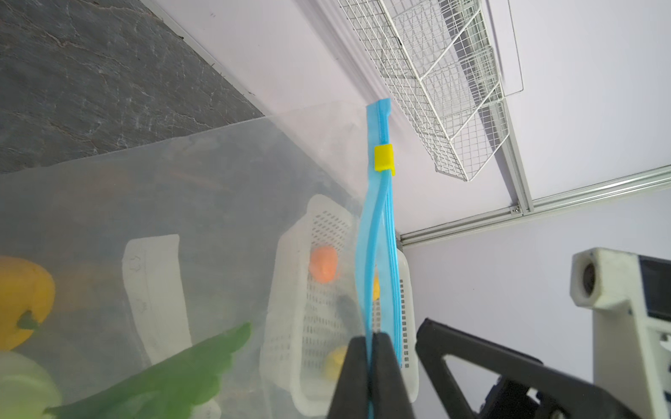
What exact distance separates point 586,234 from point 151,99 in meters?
0.970

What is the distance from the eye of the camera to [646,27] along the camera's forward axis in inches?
14.95

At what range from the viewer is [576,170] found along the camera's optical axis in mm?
654

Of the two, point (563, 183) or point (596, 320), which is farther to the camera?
point (563, 183)

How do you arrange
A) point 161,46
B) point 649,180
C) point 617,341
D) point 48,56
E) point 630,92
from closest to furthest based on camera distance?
point 617,341 → point 48,56 → point 161,46 → point 630,92 → point 649,180

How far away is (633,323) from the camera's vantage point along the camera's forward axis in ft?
0.444

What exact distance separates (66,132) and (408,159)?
583 millimetres

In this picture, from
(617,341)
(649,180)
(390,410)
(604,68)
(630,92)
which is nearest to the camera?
(390,410)

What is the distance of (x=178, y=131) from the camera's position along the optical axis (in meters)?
0.405

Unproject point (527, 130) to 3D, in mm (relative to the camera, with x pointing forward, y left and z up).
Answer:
(565, -412, 158)

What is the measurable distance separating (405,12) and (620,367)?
44.0 cm

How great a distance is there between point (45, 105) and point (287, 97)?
33.7 cm

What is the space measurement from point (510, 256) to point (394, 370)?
0.866 metres

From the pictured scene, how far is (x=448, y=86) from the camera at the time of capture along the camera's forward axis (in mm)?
494

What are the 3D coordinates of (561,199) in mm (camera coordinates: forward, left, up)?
(734, -626, 26)

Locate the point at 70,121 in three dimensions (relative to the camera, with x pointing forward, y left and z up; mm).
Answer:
(314, 266, 85)

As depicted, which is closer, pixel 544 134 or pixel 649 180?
pixel 544 134

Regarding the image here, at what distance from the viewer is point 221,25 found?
0.457 meters

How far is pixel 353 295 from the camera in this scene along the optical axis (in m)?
0.102

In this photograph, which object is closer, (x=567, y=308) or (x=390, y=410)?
(x=390, y=410)

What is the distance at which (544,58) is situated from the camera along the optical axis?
43.7 centimetres

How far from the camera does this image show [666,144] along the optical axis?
559mm

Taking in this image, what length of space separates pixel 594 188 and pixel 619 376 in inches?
30.69
